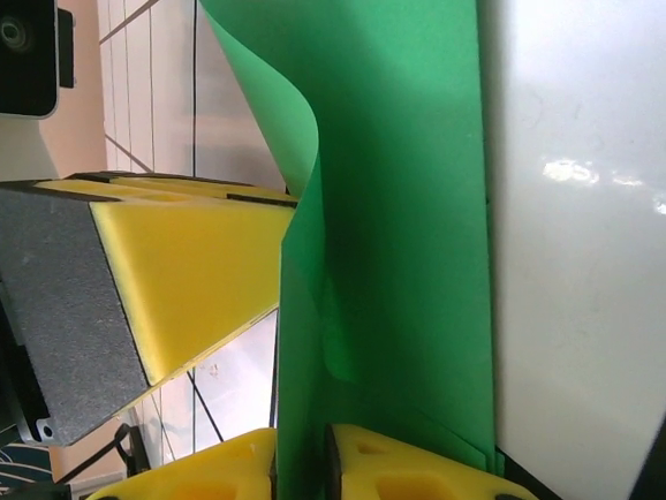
the 3d offset from hand to the green paper located at (385,311) in hand frame
The gripper-frame move from the fingertips to the green paper located at (385,311) is 0.015 metres right, 0.027 metres up and 0.010 metres forward.
